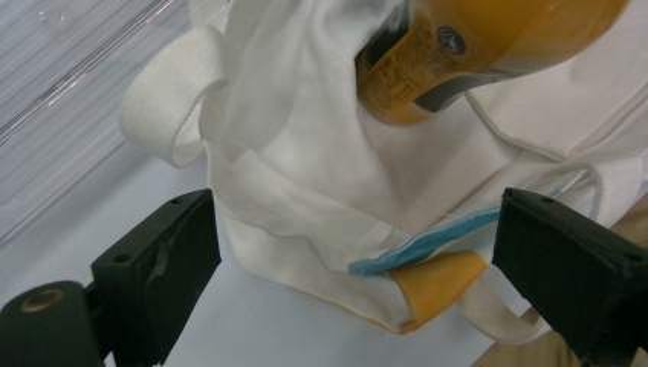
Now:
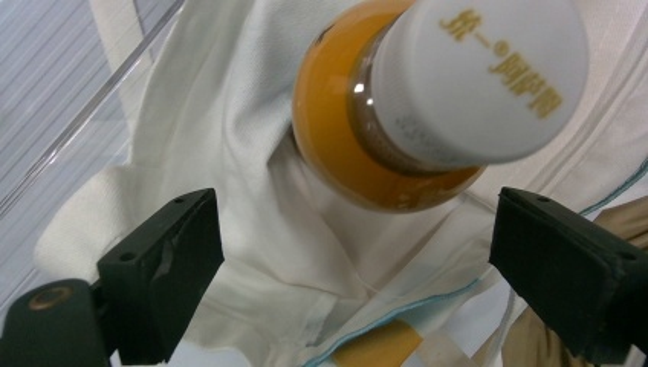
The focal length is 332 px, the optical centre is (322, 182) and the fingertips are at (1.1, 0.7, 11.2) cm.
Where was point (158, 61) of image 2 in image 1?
out of view
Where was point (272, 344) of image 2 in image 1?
[334, 253]
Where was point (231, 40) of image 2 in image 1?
out of view
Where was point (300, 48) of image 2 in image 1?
out of view
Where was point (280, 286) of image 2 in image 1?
[338, 206]
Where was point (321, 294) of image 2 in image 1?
[377, 221]
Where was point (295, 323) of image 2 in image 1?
[353, 242]
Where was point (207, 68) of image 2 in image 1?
out of view
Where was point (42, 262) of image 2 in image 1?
[129, 109]
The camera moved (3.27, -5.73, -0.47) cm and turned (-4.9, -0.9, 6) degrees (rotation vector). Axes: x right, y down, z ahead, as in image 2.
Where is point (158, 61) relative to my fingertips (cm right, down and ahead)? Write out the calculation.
Match in image 1: out of view, so can't triangulate
Depth ≈ 13.0 cm
Right of the camera = (x - centre x) * depth / focal length = (158 - 322) * 13.0 / 332 = -6.4 cm
Down from the camera = (y - centre y) * depth / focal length = (61 - 182) * 13.0 / 332 = -4.7 cm
Offset = (right, down, depth) - fingertips = (-6.4, -4.7, 13.0) - (1.1, 0.7, 11.2) = (-7.5, -5.4, 1.8) cm
Between the fingers? no
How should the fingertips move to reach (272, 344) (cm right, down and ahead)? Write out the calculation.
Match in image 1: (334, 253)
Lens distortion: small
With the camera's turn undone = (334, 253) rotated by (4.9, 0.9, -6) degrees = (345, 222)
Shift in y = 222 - 344 = -122 px
Pixels from centre = 222 - 182 = 40 px
Depth = (focal length * move down - pixels from centre * move ahead) / shift = (332 * (-5.73) - 40 * (-0.47)) / (-122) = (-1902.36 - (-18.8)) / (-122) = -1883.56 / (-122) = 15.4 cm
Right of the camera = (x - centre x) * depth / focal length = (272 - 322) * 15.4 / 332 = -2.3 cm
Down from the camera = (y - centre y) * depth / focal length = (344 - 182) * 15.4 / 332 = 7.5 cm
Offset = (right, down, depth) - fingertips = (-2.3, 7.5, 15.4) - (1.1, 0.7, 11.2) = (-3.4, 6.8, 4.2) cm
Between the fingers? no
